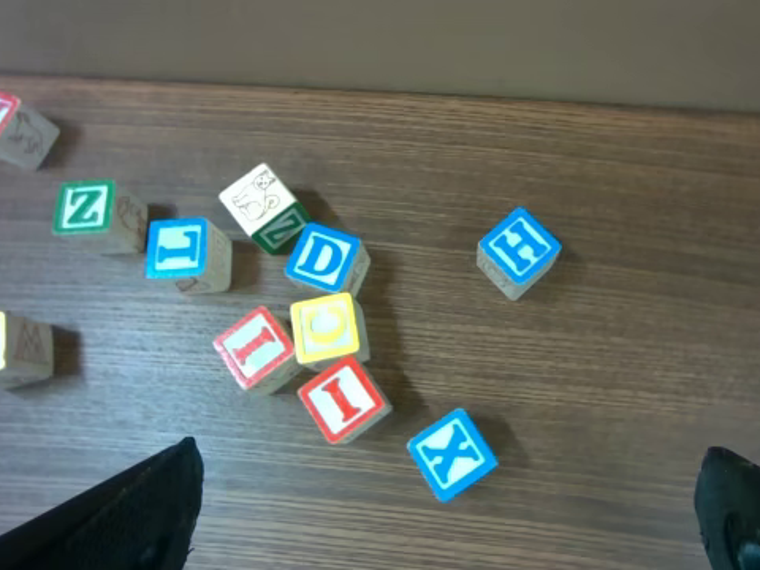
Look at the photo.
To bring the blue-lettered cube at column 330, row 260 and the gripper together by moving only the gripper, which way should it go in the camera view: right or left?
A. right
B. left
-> B
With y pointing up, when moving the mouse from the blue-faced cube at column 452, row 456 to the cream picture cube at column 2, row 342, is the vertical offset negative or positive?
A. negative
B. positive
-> B
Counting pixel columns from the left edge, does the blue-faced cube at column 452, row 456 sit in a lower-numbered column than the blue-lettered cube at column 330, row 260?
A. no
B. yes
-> A
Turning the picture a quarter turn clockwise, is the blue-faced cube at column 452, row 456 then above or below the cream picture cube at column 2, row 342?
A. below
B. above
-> A
